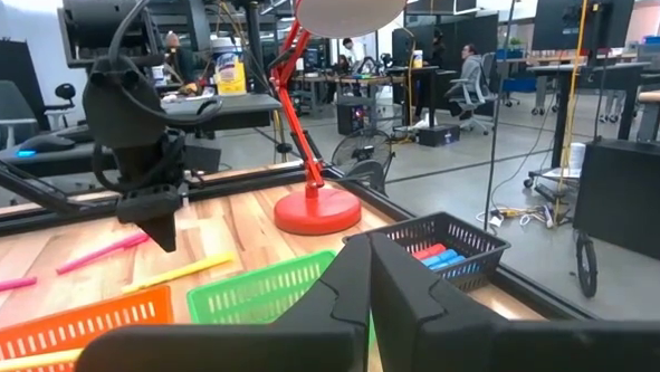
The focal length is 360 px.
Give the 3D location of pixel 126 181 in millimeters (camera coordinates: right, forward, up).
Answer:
(-192, 344, 4)

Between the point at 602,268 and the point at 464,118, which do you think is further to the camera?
the point at 464,118

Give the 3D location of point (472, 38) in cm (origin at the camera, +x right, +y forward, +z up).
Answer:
(175.2, 438.4, 180.4)

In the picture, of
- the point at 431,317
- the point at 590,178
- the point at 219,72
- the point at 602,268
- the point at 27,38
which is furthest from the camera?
the point at 27,38

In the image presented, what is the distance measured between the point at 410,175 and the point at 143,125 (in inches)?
125.34

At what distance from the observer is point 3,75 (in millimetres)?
3436

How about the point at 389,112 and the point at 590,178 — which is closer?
the point at 590,178

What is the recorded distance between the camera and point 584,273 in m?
1.644

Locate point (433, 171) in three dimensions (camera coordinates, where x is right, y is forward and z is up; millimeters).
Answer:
(991, 3437, 138)

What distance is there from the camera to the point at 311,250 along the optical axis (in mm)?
521

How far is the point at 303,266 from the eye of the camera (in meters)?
0.401

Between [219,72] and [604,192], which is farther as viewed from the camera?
[604,192]

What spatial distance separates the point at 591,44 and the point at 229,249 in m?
2.471

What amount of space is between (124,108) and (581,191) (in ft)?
7.899

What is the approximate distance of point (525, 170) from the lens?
3.252 metres

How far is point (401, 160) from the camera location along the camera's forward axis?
3890mm

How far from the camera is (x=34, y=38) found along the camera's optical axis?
388.9 centimetres

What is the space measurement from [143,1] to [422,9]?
487.1 cm

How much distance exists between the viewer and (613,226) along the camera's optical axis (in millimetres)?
1945

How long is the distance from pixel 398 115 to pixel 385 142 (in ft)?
5.613

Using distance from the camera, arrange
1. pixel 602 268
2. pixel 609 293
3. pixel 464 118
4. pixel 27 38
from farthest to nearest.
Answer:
pixel 464 118
pixel 27 38
pixel 602 268
pixel 609 293

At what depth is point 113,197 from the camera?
0.724m

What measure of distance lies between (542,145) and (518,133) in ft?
2.235
